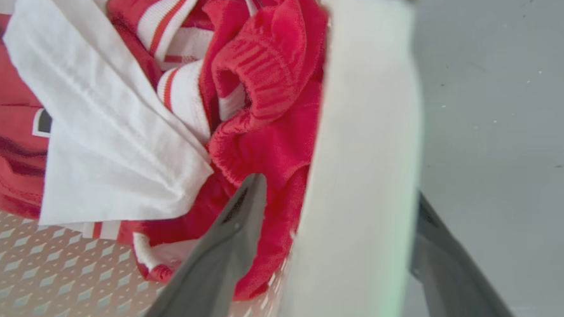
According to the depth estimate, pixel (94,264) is 21.0 centimetres from the camera.
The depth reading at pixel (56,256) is 21.2 centimetres.
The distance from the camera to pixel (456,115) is 18.2 centimetres.
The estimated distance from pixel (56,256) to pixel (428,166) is 24.3 centimetres.
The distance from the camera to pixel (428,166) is 19.3 centimetres.
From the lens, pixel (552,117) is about 16.7 centimetres away.
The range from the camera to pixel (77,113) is 16.2 centimetres.
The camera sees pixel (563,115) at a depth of 16.5 centimetres.
